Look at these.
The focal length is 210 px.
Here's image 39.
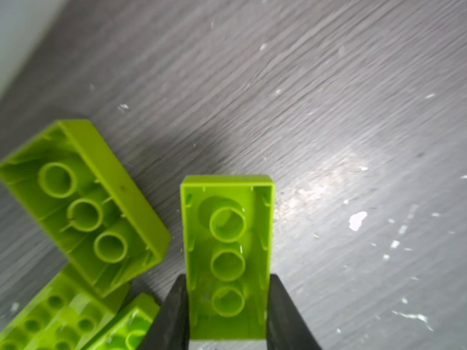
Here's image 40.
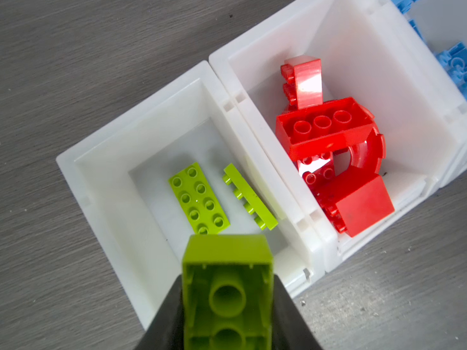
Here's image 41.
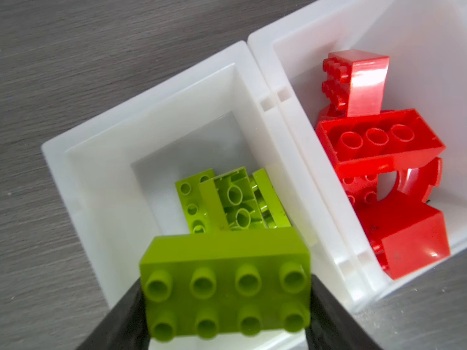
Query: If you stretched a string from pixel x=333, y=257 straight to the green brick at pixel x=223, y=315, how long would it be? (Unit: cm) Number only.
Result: 6.4
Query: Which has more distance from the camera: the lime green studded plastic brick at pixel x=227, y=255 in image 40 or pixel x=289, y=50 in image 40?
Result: pixel x=289, y=50 in image 40
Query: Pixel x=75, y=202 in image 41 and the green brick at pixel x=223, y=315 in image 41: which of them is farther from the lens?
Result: pixel x=75, y=202 in image 41
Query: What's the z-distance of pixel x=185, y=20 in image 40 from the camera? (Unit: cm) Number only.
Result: 22.8
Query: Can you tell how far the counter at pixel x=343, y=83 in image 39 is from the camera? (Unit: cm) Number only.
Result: 10.3
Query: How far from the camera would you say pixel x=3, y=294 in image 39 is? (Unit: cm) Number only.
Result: 11.3
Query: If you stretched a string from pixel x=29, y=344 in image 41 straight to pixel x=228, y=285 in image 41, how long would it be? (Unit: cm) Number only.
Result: 22.2
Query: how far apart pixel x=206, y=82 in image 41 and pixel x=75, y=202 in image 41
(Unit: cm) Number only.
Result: 9.0
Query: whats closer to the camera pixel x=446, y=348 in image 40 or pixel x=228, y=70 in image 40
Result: pixel x=228, y=70 in image 40
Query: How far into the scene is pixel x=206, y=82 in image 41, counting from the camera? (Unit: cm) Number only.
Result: 11.4
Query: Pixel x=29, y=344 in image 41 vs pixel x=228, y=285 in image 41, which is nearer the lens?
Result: pixel x=228, y=285 in image 41
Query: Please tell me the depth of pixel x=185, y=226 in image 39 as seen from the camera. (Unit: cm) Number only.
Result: 7.5
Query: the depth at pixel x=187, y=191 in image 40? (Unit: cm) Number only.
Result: 19.6
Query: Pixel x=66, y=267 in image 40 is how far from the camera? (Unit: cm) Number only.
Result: 20.9
